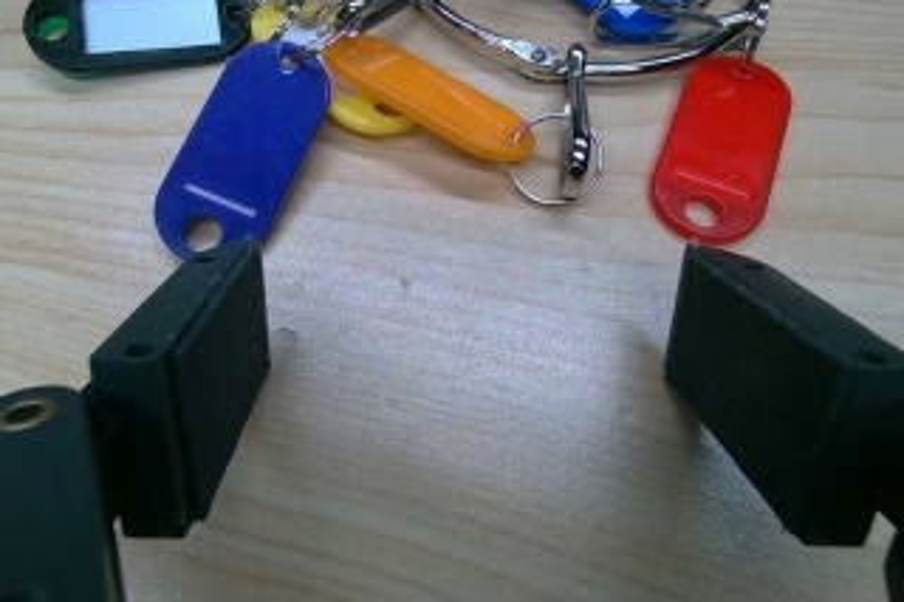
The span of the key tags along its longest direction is 4.5 centimeters.
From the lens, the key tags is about 12.4 centimeters away.
